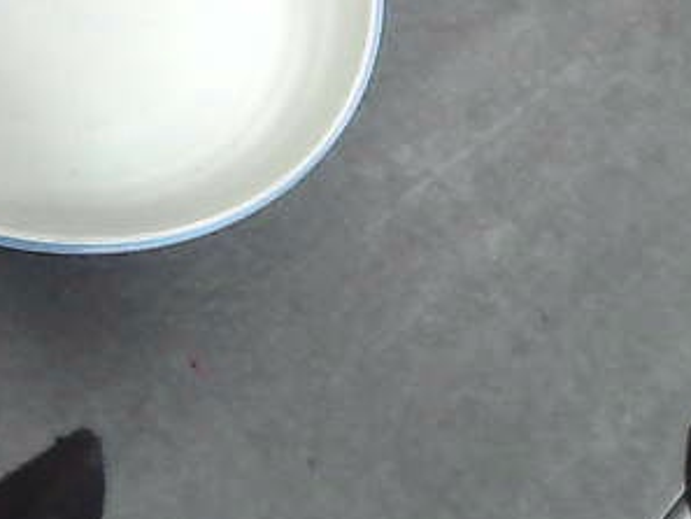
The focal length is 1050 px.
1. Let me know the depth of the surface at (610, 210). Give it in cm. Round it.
Around 39 cm.
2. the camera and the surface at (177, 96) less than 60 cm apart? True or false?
True.
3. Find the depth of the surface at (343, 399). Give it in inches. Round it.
Around 13 in.
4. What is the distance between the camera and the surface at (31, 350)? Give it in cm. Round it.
Around 31 cm.
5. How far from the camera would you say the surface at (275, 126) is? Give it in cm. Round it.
Around 33 cm.
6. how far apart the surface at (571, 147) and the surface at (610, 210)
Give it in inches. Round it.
Around 1 in.
